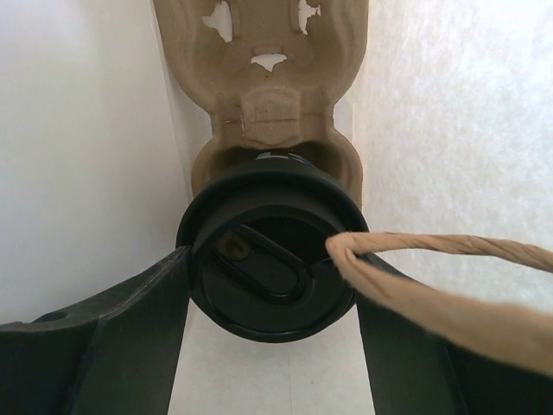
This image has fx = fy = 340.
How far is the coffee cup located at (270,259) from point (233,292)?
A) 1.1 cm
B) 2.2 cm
B

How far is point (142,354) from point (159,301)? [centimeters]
1.7 cm

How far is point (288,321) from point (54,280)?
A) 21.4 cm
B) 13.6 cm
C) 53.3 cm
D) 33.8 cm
B

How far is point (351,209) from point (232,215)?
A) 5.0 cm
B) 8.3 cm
A

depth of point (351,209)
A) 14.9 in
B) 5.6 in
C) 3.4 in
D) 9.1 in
B

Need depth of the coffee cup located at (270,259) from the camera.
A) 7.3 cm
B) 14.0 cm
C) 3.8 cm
B

